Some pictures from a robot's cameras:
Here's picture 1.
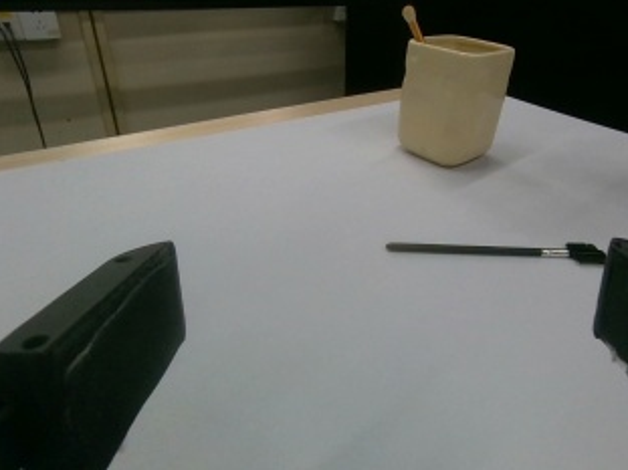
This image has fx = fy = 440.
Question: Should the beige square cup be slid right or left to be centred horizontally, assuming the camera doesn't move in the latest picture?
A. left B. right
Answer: A. left

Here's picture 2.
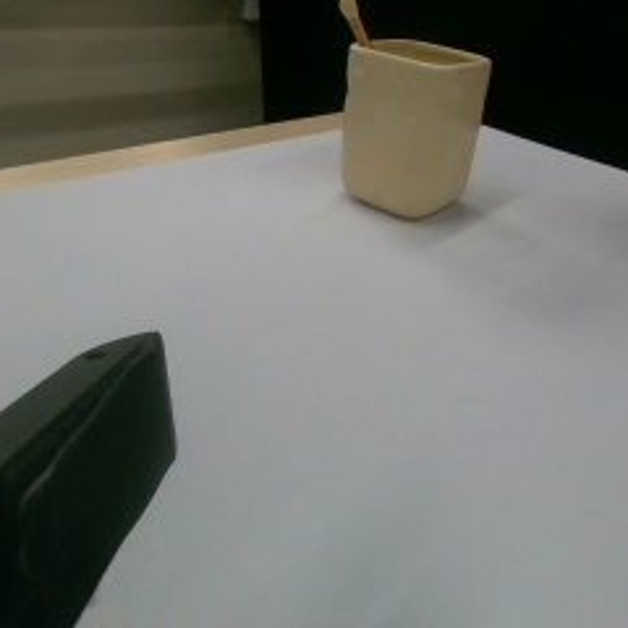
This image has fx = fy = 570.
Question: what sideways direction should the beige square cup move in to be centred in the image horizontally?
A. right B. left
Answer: B. left

